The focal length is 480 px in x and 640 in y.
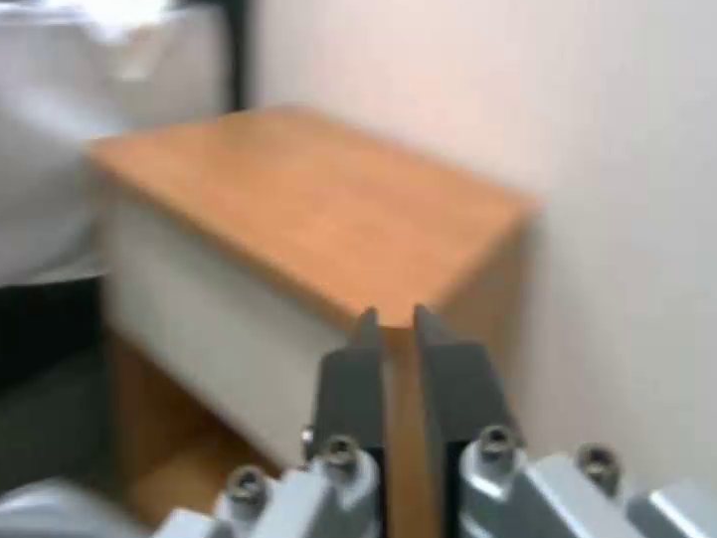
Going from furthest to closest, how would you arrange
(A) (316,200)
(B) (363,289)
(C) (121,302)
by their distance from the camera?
(C) (121,302), (A) (316,200), (B) (363,289)

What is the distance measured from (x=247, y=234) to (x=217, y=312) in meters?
0.088

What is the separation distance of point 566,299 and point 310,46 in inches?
18.12

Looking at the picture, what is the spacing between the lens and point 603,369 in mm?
608

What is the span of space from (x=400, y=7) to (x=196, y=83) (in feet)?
1.009

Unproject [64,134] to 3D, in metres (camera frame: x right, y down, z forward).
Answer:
(-0.339, -0.116, 0.560)

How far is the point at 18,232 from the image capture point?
1.767ft

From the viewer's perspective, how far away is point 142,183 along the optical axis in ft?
1.504

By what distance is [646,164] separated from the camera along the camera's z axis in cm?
53.3

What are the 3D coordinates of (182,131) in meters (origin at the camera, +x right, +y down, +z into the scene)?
(-0.215, -0.125, 0.595)

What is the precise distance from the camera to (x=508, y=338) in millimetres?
673

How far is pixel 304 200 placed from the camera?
0.485 meters

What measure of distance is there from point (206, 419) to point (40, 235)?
326 millimetres

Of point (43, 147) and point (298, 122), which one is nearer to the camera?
point (43, 147)

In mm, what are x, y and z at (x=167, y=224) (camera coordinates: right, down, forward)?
(-188, -33, 480)

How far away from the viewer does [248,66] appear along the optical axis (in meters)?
0.809

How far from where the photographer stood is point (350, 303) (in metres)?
0.350

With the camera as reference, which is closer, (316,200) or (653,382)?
(316,200)

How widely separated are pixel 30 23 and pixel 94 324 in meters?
0.288

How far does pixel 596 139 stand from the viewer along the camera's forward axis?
556mm

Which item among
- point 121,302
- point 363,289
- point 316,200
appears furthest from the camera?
point 121,302

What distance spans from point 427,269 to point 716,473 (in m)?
0.434

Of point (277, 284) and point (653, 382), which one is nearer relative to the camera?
point (277, 284)
